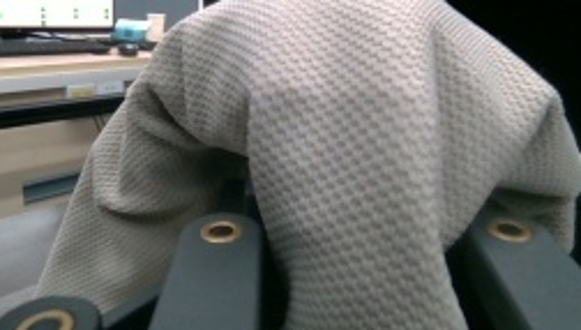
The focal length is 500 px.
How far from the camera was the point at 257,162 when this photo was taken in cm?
7.5

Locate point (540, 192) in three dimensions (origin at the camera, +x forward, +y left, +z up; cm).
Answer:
(8.8, -4.4, -0.5)

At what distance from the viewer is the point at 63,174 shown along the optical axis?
1475mm

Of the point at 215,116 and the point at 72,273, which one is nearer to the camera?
the point at 215,116

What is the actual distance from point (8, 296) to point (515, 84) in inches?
71.61

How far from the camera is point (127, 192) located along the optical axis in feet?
0.324

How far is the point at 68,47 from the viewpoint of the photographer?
1.517 metres

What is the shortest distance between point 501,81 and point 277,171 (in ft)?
0.127

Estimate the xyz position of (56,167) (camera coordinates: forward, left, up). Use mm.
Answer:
(1452, 683, -5)

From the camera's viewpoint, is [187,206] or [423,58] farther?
[187,206]

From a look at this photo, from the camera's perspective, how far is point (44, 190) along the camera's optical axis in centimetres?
145.2

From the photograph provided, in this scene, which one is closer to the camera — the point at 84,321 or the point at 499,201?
the point at 84,321

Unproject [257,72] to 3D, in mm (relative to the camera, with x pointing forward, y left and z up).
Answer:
(75, 5, 14)

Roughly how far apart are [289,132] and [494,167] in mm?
32

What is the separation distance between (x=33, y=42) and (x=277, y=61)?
5.565ft

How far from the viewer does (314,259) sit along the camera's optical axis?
0.237 ft

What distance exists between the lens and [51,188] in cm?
146.6

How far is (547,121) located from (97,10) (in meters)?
1.828

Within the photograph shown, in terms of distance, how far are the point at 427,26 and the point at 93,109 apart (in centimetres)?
114.3

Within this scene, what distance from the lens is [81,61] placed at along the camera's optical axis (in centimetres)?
143.3

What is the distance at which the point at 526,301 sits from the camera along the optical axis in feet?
0.205
